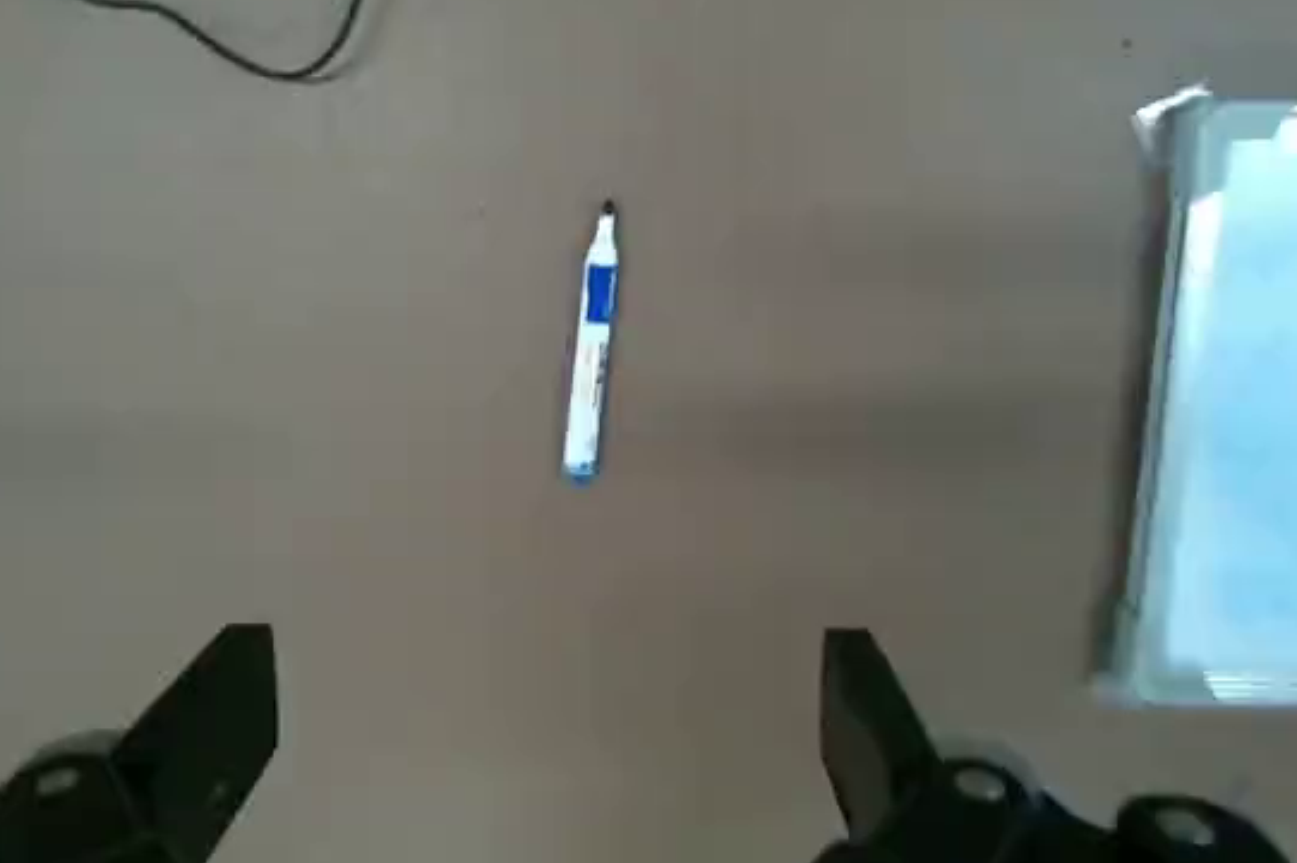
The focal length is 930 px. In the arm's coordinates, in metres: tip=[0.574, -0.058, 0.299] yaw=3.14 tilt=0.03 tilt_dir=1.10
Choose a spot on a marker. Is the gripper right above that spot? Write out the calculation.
Marker: at (602, 264)
Going straight down, the gripper lands at: (603, 353)
Offset right in the picture ≈ 0.000 m
Offset up in the picture ≈ 0.042 m
Picture right, in the arm's axes = (cos(yaw), sin(yaw)) = (cos(3.14), sin(3.14)) = (-1.000, 0.002)
Picture up, in the arm's axes = (-sin(yaw), cos(yaw)) = (-0.002, -1.000)
Move = offset right × picture right + offset up × picture up = 0.000 × (-1.000, 0.002) + 0.042 × (-0.002, -1.000) = (0.000, -0.042) m
New position = tip + move = (0.574, -0.058) + (0.000, -0.042) = (0.574, -0.100) m
Length of the move = √(0.000² + (-0.042)²) = 0.042 m
Lined up (within 0.02 m)? 0.042 ≥ 0.02, so no
